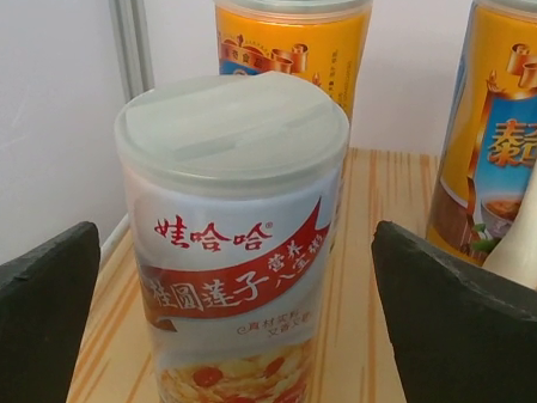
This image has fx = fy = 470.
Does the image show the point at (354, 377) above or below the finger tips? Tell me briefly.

In the image, the point at (354, 377) is below the finger tips.

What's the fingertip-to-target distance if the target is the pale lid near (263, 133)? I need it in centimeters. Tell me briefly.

4.0 cm away.

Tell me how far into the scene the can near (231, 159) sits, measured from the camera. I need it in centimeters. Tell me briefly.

Depth: 11.4 cm.

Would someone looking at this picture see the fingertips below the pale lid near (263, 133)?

Yes.

